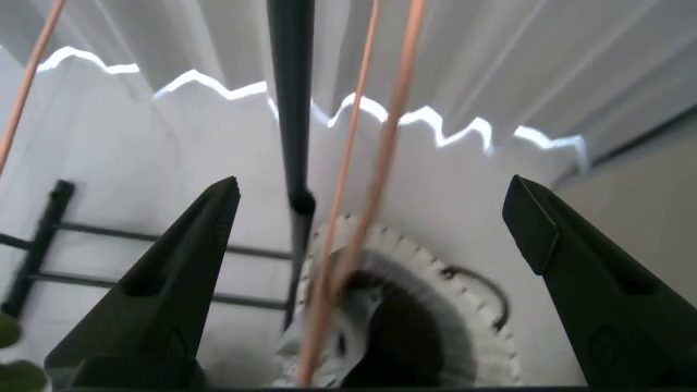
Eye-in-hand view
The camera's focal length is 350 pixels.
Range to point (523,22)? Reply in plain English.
816 millimetres from the camera.

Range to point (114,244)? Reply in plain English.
1023 millimetres from the camera.

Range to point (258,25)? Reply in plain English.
958 millimetres from the camera.

